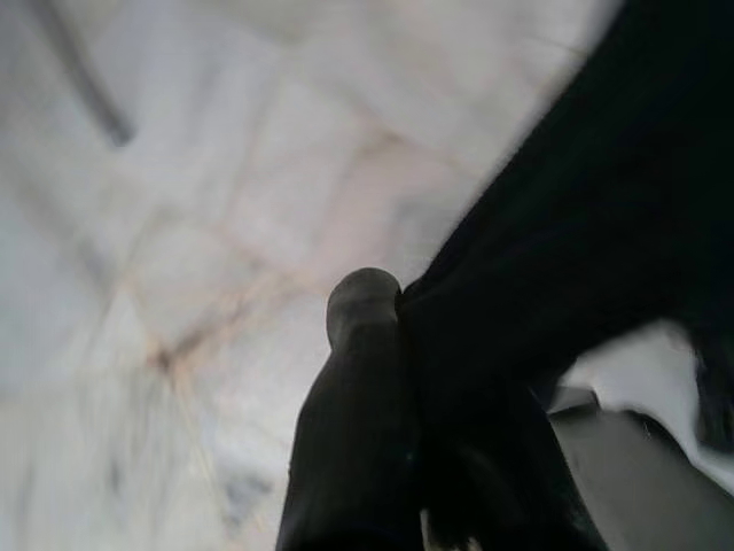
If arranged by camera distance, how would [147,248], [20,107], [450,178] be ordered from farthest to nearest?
[20,107], [147,248], [450,178]

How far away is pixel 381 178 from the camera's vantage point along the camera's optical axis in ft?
2.106

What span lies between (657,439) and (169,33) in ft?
2.865

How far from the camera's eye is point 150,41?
0.780 meters

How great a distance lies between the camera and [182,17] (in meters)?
0.771

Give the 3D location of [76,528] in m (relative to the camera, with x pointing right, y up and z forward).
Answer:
(-0.472, -0.406, 0.760)

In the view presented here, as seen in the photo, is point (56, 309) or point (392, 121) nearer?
point (392, 121)

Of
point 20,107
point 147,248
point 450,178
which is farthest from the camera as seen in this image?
point 20,107

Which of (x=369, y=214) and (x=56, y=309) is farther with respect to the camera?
(x=56, y=309)

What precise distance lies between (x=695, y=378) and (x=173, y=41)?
92.5cm

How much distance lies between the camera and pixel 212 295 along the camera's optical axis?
0.692 m

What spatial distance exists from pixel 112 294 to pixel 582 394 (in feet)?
2.268

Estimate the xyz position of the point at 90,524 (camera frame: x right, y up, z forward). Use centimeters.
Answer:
(-44.6, -39.5, 75.3)

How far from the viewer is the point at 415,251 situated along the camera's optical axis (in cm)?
64.2

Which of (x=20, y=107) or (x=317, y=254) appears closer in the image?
(x=317, y=254)

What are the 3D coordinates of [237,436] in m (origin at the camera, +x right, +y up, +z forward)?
(-0.190, -0.235, 0.699)

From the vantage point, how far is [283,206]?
0.665 meters

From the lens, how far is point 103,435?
2.433 feet

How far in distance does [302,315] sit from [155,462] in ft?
1.105

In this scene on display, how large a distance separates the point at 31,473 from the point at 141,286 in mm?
382

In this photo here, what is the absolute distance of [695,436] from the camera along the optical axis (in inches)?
23.23

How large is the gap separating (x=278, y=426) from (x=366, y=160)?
407 millimetres

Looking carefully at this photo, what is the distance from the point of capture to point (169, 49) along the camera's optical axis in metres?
0.767
